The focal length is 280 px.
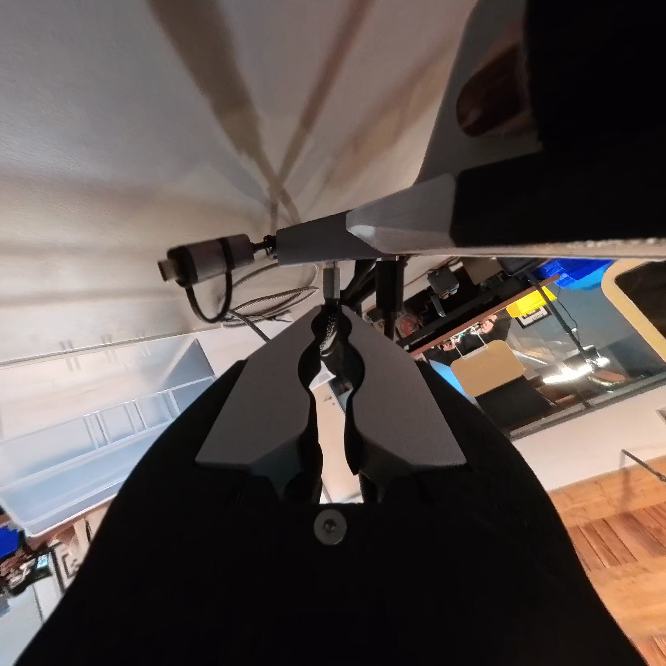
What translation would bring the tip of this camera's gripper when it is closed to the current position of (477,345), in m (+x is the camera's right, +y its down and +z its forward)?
(0.878, 0.090, 1.545)

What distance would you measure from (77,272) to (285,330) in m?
0.12

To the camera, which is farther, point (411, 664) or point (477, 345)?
point (477, 345)

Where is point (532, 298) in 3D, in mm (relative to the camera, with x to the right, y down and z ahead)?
(1265, -221, 1774)

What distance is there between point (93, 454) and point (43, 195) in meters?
0.16

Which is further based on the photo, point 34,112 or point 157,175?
point 157,175

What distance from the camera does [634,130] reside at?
36 mm

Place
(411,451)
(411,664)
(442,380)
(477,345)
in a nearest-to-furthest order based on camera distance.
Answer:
(411,664) → (411,451) → (442,380) → (477,345)

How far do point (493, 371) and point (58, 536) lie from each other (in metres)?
2.59

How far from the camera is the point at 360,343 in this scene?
0.343ft

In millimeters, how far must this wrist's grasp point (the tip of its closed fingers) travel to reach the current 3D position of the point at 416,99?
125

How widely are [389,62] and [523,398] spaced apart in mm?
1751

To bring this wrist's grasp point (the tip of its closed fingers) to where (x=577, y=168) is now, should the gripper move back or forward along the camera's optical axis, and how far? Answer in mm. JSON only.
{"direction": "back", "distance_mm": 113}

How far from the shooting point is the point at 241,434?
7.1 centimetres

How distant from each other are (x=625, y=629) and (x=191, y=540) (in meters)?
3.69

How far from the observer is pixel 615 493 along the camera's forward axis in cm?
305.5

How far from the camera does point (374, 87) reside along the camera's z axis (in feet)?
0.45

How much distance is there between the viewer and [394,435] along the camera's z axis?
0.231 feet

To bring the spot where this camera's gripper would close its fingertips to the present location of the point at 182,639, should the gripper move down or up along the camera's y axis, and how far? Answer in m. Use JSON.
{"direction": "down", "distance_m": 0.056}

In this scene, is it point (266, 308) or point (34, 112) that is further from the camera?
point (266, 308)

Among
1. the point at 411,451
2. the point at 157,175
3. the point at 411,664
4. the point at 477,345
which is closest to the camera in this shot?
the point at 411,664

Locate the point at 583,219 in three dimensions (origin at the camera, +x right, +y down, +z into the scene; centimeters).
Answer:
(3.6, -1.6, 4.0)

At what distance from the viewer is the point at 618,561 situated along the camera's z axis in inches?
101.87

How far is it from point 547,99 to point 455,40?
0.14 m

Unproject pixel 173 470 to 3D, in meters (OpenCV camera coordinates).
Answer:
(-0.036, 0.031, 0.063)

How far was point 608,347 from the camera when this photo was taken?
319.2 centimetres

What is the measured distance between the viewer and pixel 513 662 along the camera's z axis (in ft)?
0.12
